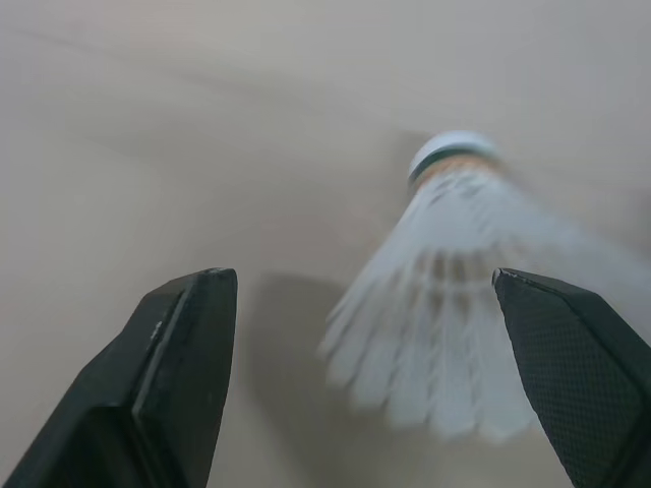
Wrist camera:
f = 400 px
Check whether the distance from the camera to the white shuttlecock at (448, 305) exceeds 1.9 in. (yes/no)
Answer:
yes
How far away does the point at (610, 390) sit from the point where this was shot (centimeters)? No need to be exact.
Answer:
roughly 6 cm
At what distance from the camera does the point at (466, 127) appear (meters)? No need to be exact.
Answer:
roughly 0.14 m
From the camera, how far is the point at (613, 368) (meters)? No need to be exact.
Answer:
roughly 0.06 m
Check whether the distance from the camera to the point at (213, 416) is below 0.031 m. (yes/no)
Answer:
no
